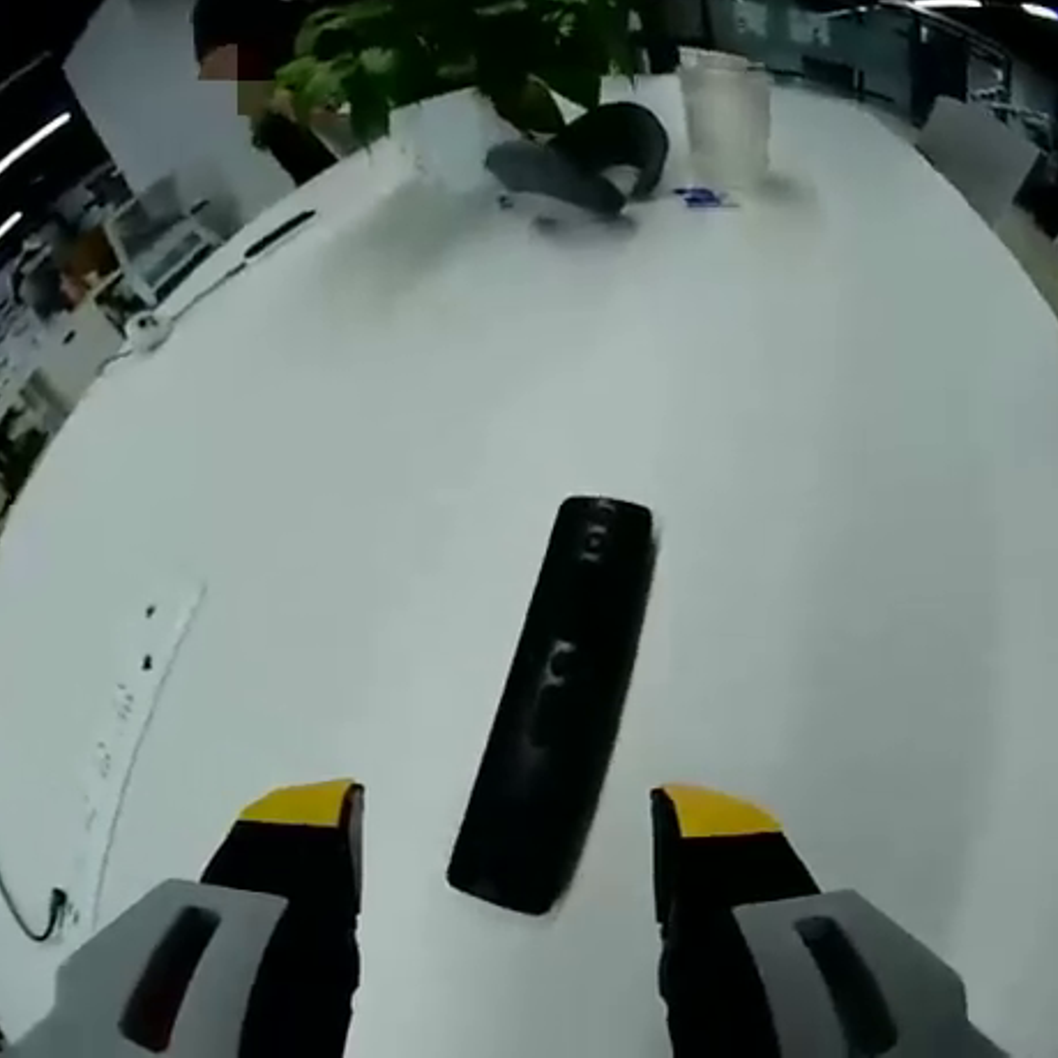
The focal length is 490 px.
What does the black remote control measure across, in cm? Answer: 4.1 cm
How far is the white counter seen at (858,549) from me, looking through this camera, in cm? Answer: 16.5 cm
